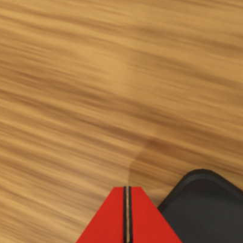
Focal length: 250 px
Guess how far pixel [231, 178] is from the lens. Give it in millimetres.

Pixel [231, 178] sits about 111 mm away.

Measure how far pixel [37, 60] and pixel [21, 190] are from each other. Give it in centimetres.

7.5 cm

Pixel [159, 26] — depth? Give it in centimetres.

10.3 cm.

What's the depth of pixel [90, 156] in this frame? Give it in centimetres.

It's 12.8 cm away.

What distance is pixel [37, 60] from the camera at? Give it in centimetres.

12.3 cm from the camera.

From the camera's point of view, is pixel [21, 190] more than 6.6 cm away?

Yes.

